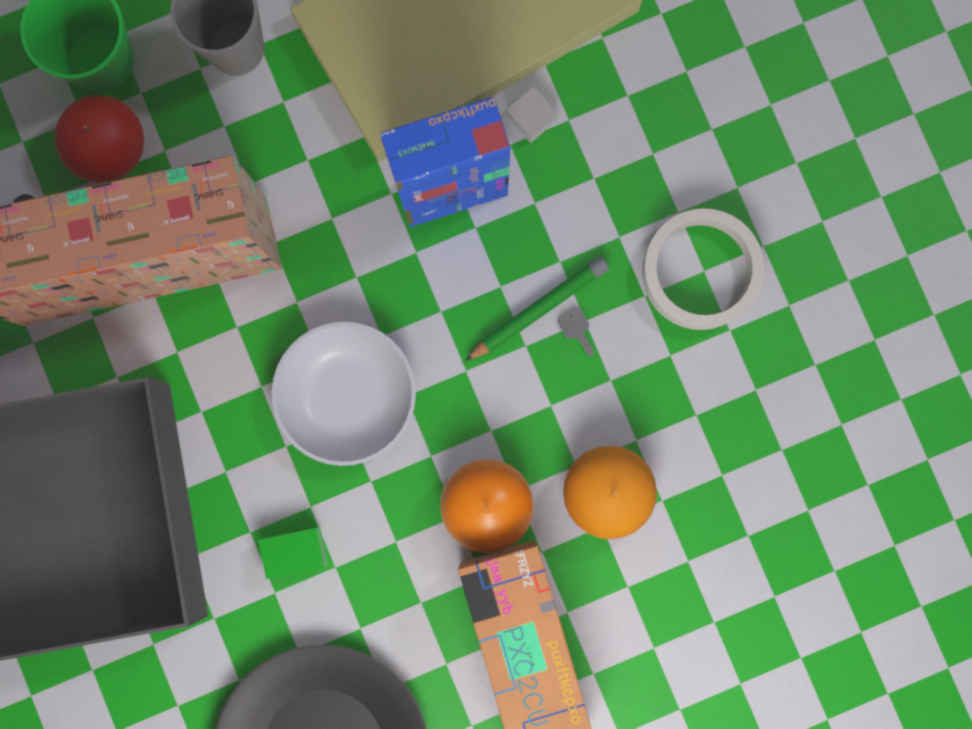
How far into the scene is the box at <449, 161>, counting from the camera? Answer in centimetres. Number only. 101.5
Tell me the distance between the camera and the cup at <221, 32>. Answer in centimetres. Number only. 120.0
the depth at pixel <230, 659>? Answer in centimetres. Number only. 116.6
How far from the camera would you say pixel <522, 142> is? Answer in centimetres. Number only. 119.7
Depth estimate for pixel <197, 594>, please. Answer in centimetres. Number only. 114.1
